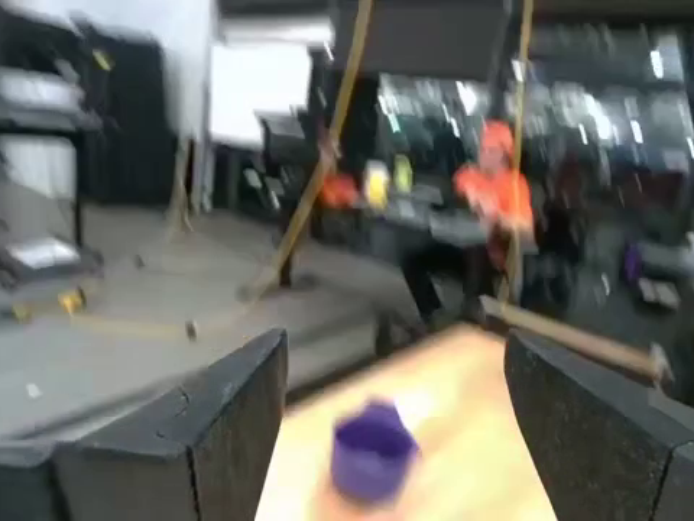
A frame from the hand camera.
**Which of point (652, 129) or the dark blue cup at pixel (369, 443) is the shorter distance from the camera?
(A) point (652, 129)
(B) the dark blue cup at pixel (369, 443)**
(B)

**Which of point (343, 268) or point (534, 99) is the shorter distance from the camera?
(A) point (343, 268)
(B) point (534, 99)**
(B)

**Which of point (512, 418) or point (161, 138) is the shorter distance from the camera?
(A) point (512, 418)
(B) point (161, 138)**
(A)

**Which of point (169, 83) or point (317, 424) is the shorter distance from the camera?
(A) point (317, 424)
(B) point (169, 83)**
(A)

